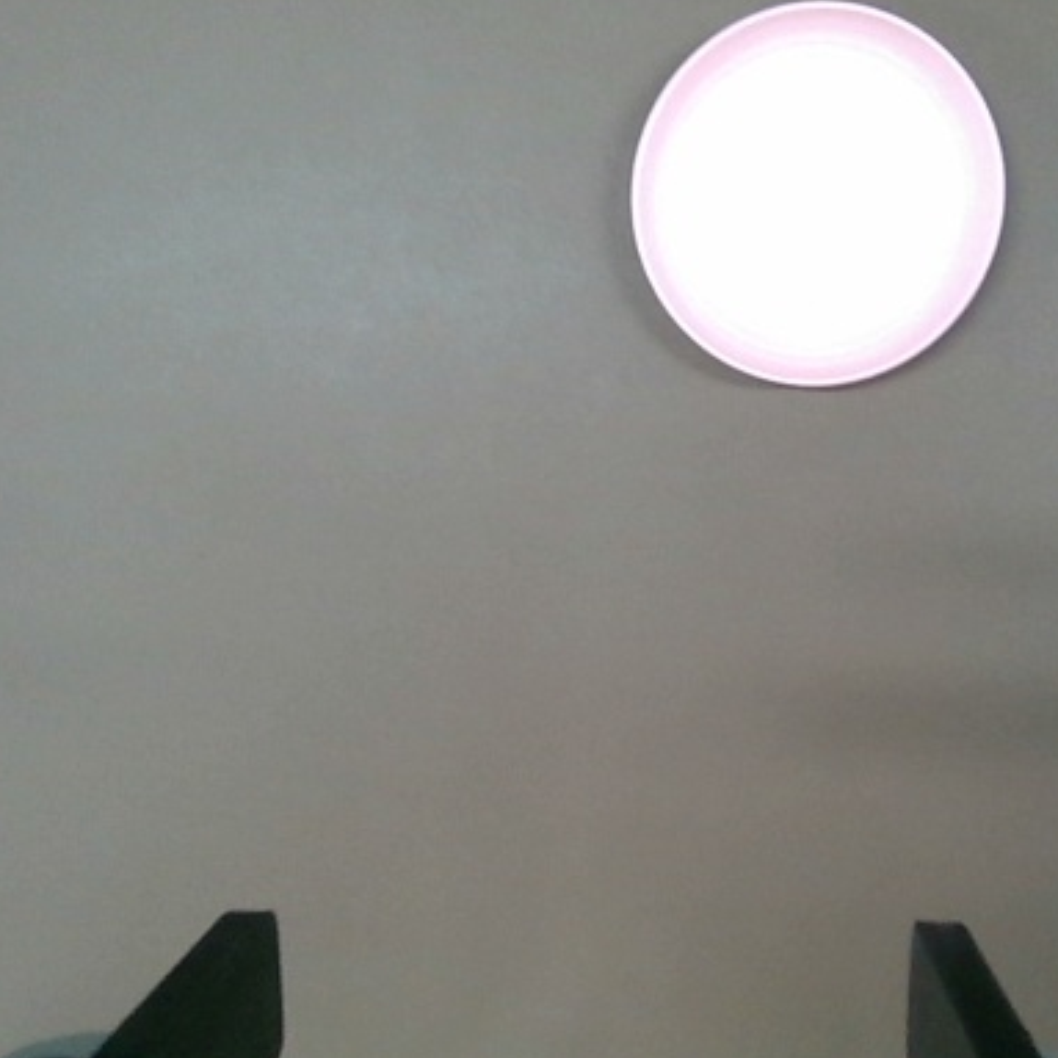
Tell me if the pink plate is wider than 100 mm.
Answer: Yes
